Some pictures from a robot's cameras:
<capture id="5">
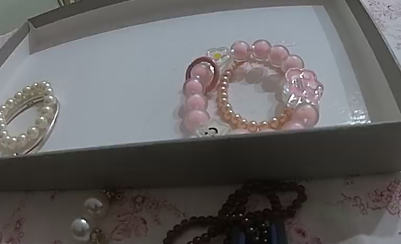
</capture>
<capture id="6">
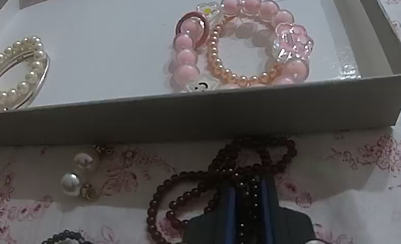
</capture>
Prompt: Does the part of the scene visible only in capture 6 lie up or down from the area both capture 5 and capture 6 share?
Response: Down

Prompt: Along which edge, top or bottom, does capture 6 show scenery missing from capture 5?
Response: Bottom

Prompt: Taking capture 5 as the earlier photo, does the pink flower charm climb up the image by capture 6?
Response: Yes

